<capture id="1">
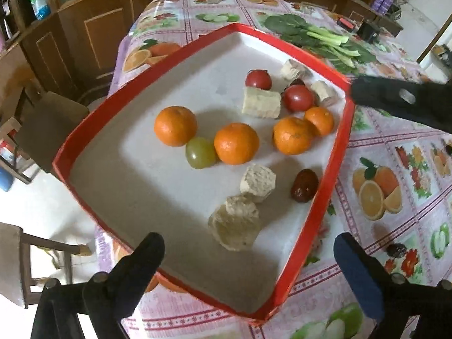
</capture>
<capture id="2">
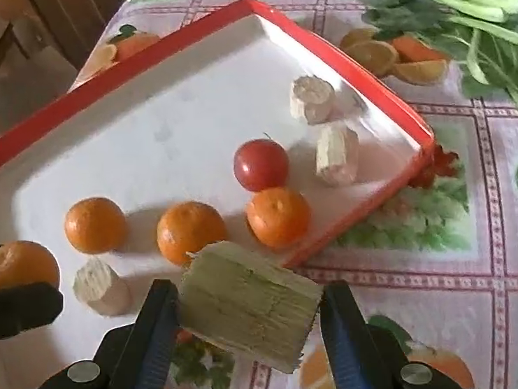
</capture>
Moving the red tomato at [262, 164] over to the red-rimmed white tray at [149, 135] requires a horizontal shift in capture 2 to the left.
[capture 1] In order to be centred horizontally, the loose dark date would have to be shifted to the left.
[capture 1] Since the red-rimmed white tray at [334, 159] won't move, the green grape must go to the right in the image to meet it.
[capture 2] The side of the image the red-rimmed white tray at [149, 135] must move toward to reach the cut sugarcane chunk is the right.
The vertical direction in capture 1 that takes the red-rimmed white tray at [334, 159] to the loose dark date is down.
